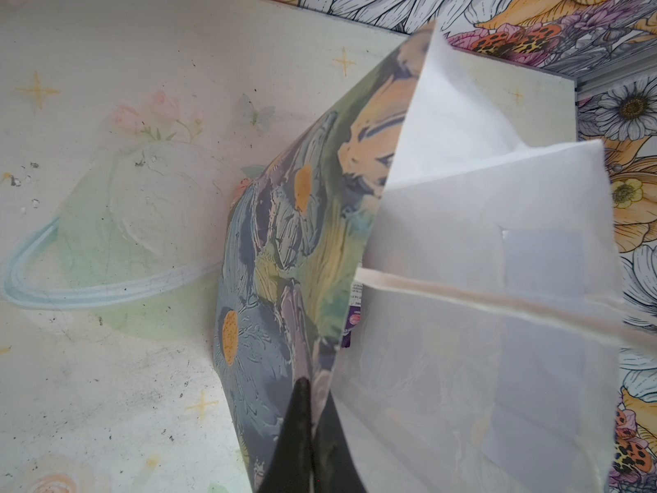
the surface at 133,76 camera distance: 25.6 cm
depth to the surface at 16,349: 22.8 cm
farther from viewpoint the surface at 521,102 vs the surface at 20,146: The surface at 521,102
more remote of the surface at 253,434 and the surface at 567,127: The surface at 567,127
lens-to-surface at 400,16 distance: 38.6 cm
